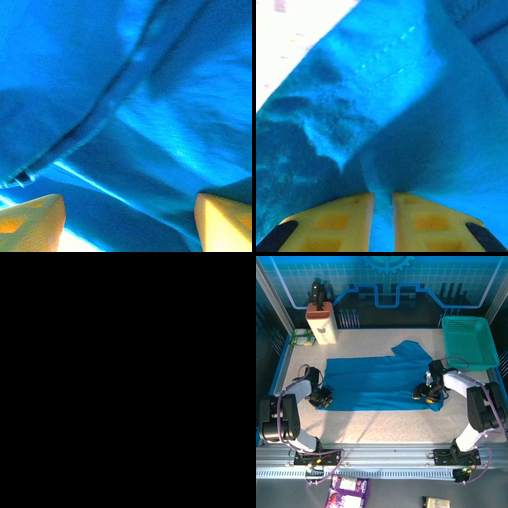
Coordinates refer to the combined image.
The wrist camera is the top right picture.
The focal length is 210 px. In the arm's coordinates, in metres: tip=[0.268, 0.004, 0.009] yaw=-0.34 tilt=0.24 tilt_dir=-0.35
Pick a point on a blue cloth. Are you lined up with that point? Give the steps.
Blue cloth: at (430, 115)
Where the gripper would land: (380, 200)
Gap right in the image ≈ 0.018 m
Gap up in the image ≈ 0.042 m
Image right, in the arm's axes = (cos(yaw), sin(yaw)) = (cos(-0.34), sin(-0.34)) = (0.943, -0.333)
Image up, in the arm's axes = (-sin(yaw), cos(yaw)) = (0.333, 0.943)
Move = gap right × image right + gap up × image up = 0.018 × (0.943, -0.333) + 0.042 × (0.333, 0.943) = (0.031, 0.034) m
Goal = tip + move = (0.268, 0.004) + (0.031, 0.034) = (0.299, 0.038) m
Length of the move = √(0.031² + 0.034²) = 0.046 m
Lined up (within 0.02 m)? 0.046 ≥ 0.02, so no
